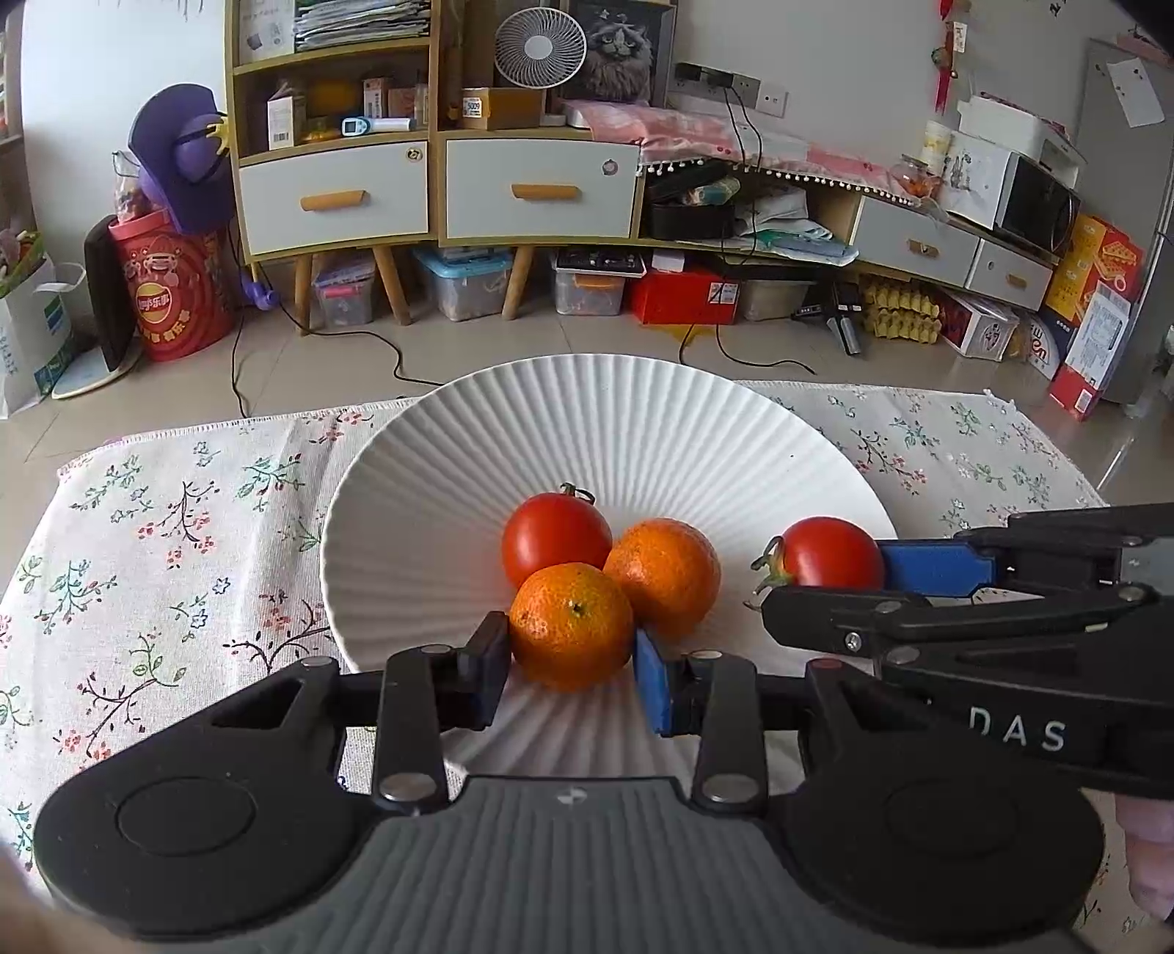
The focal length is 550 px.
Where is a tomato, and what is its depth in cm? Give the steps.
Location: (556, 540)
Endpoints: (500, 546), (605, 520)
Apparent size = √((605 − 500)² + (546 − 520)²) = 108 px
Actual size ≈ 3.7 cm
Depth = focal length × actual size ÷ apparent size = 550 × 3.7 ÷ 108 = 18.8 cm
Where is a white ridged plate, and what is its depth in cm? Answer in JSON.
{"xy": [624, 441], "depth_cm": 24.5}
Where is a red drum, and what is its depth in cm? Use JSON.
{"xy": [177, 294], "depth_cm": 86.1}
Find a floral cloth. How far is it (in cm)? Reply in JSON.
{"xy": [184, 529], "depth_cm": 21.6}
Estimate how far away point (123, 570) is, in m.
0.19
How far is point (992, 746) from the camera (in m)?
0.06
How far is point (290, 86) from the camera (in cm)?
68.2
